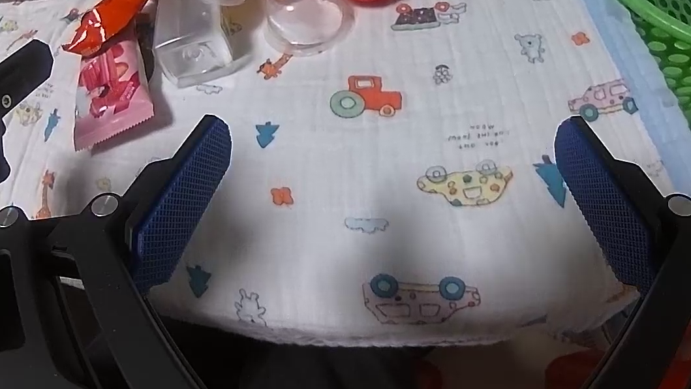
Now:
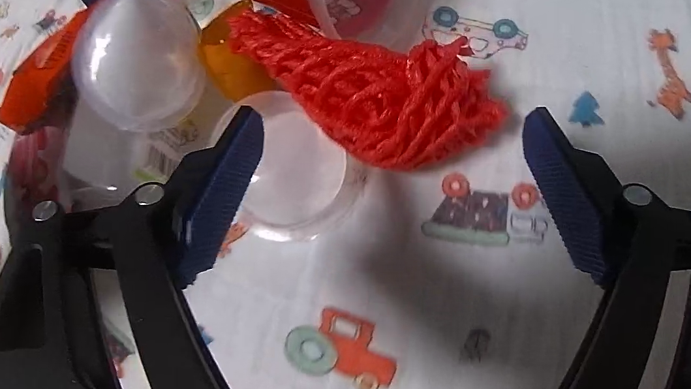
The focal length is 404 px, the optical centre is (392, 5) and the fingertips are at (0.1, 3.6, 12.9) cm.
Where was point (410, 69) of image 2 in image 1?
out of view
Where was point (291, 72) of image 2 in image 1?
out of view
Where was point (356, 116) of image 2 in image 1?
out of view
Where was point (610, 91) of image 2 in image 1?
out of view
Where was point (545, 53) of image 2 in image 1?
out of view
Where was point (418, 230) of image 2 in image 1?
[389, 30]
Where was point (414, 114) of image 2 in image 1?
out of view
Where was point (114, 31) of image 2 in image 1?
out of view
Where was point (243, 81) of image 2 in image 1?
out of view
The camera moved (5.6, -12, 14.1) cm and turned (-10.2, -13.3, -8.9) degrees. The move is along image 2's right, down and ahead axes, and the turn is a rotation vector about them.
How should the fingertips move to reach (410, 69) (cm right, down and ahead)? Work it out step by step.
Same point in image 1: out of view, so can't triangulate
Estimated depth ~ 13.7 cm
Right of the camera = (x - centre x) * depth / focal length = (410 - 392) * 13.7 / 404 = 0.6 cm
Down from the camera = (y - centre y) * depth / focal length = (69 - 5) * 13.7 / 404 = 2.2 cm
Offset = (right, down, depth) - fingertips = (0.6, 2.2, 13.7) - (0.1, 3.6, 12.9) = (0.5, -1.4, 0.8) cm
Between the fingers? maybe
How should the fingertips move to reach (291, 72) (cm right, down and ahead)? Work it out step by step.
Same point in image 1: out of view, so can't triangulate
Estimated depth ~ 14.1 cm
Right of the camera ~ -3.7 cm
Down from the camera ~ 2.4 cm
Offset = (right, down, depth) - fingertips = (-3.7, 2.4, 14.1) - (0.1, 3.6, 12.9) = (-3.8, -1.2, 1.2) cm
Between the fingers? maybe
